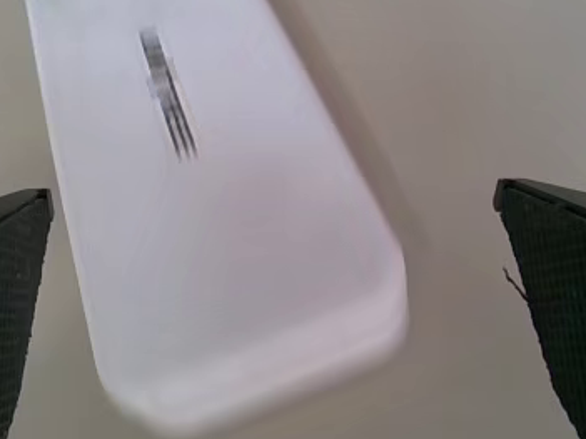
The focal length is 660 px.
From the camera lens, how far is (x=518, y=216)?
0.330ft

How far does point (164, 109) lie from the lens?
0.20 metres

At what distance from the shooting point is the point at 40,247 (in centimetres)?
9.5

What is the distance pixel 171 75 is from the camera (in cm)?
20.3

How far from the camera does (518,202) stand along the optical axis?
0.329 feet

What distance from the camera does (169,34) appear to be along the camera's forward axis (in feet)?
0.70

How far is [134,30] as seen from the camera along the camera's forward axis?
0.22 meters

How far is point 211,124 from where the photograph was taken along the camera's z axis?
190 mm

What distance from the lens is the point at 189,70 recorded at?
0.667 ft
